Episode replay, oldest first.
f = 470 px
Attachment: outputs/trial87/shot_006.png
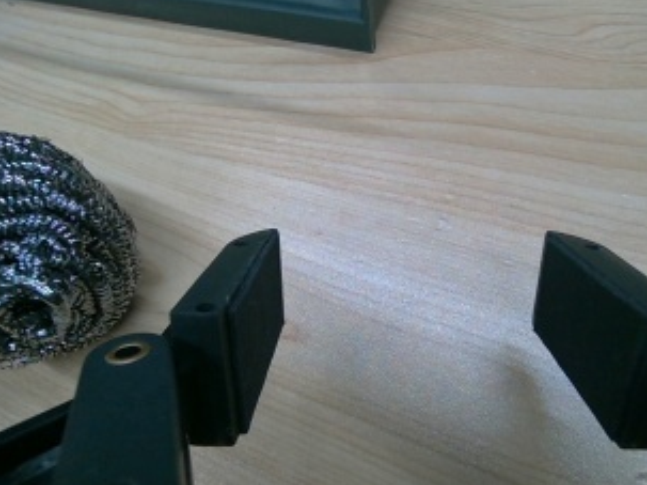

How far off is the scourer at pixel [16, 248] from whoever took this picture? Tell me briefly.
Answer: I'd say 4.2 inches.
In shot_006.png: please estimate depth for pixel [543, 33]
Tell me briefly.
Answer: Looks like 6.9 inches.
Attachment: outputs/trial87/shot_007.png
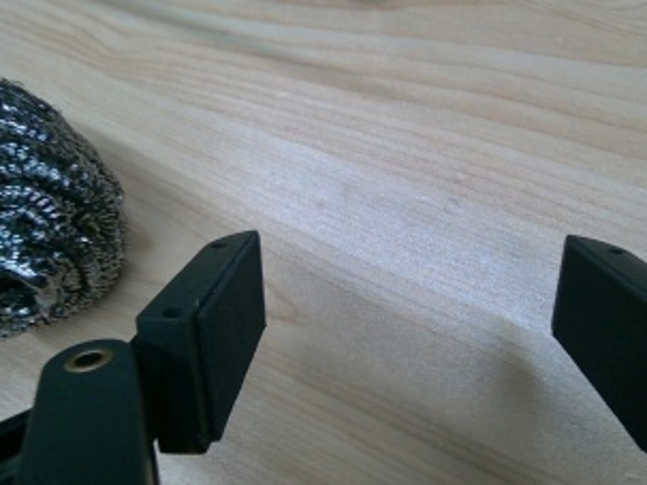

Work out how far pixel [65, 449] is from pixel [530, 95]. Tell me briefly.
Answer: approx 5.8 inches
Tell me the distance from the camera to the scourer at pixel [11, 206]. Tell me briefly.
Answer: Roughly 3.8 inches from the viewpoint.
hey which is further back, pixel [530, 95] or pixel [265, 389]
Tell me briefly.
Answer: It's pixel [530, 95].
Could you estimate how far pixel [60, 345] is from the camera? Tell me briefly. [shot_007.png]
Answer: 4.9 inches, roughly.
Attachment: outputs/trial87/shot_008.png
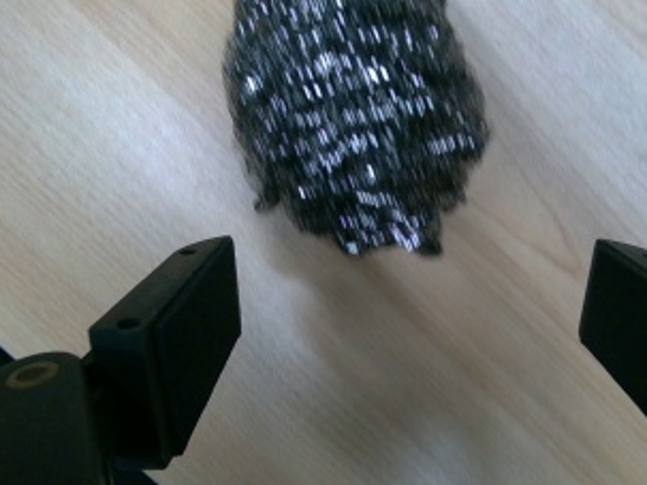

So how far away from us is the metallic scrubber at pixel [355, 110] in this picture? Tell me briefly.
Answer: It's roughly 3.7 inches from the lens.
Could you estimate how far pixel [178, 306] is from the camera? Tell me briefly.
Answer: 2.9 inches or so.
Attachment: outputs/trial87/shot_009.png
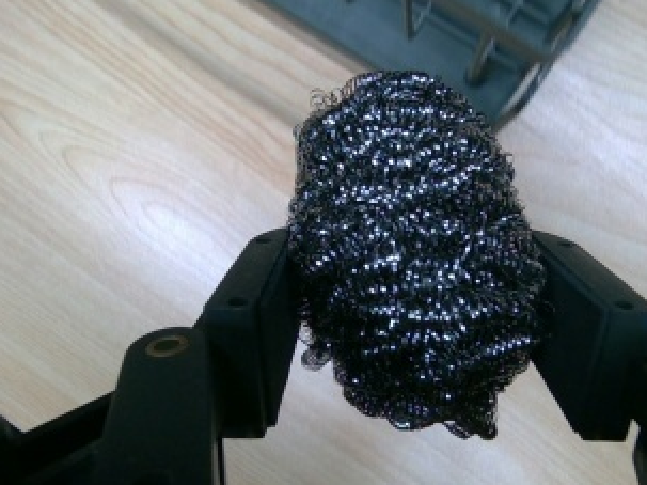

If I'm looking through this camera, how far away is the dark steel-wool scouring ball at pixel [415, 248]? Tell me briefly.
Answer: Close to 2.6 inches.
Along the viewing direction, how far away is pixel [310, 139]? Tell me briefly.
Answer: It's about 3.1 inches away.
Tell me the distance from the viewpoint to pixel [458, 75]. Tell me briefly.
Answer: About 7.6 inches from the camera.
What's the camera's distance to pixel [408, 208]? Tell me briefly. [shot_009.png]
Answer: 2.7 inches.
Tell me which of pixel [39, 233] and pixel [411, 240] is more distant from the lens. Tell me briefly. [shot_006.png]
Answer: Pixel [411, 240] is more distant.
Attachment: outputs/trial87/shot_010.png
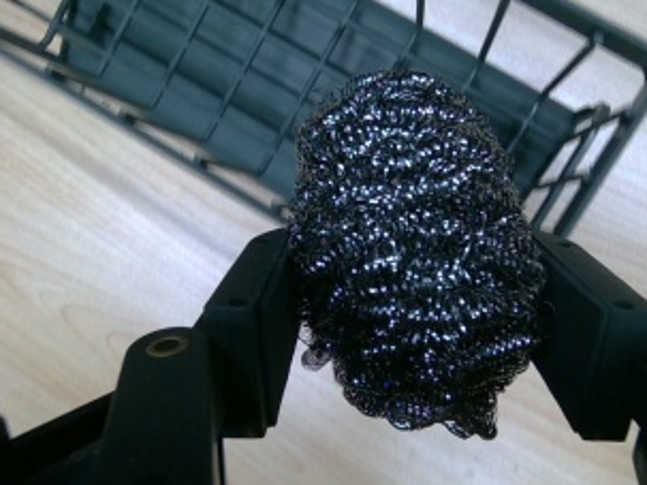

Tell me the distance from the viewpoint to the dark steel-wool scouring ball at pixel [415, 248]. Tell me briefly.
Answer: Looks like 2.7 inches.
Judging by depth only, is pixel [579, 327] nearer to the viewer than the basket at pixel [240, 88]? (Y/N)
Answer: Y
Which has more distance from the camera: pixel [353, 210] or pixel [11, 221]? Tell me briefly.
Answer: I'd go with pixel [11, 221].
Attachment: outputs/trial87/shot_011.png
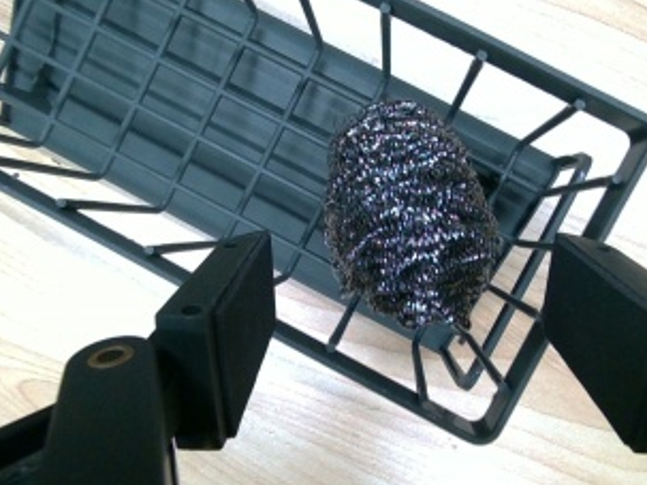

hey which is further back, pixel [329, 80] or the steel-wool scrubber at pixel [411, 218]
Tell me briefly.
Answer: Pixel [329, 80] is further.
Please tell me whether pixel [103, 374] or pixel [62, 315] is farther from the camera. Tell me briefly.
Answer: Pixel [62, 315] is farther.
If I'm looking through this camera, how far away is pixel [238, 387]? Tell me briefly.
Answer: Roughly 3.1 inches.
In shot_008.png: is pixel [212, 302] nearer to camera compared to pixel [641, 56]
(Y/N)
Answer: Y
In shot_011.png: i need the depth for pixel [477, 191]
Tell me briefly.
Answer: I'd estimate 5.0 inches.
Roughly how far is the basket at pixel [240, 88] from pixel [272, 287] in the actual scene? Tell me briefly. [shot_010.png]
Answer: About 6.3 inches.
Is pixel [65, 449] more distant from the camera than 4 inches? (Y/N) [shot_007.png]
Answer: N
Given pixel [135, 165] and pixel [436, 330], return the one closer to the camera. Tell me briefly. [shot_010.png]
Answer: Pixel [436, 330], it seems.
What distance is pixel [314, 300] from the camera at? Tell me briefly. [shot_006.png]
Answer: It's roughly 5.1 inches from the lens.
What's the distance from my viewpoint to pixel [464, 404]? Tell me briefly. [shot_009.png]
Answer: It's 2.8 inches away.
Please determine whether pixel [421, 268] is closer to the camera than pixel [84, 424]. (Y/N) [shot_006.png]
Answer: N
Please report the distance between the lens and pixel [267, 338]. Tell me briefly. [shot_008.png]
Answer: Depth: 5.4 inches.
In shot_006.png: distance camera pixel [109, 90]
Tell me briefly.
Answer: Roughly 8.1 inches.
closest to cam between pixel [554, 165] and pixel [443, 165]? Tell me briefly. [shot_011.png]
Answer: Pixel [443, 165] is in front.
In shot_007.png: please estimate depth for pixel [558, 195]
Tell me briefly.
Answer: It's about 4.9 inches away.
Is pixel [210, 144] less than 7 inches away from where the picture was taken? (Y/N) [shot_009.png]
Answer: N
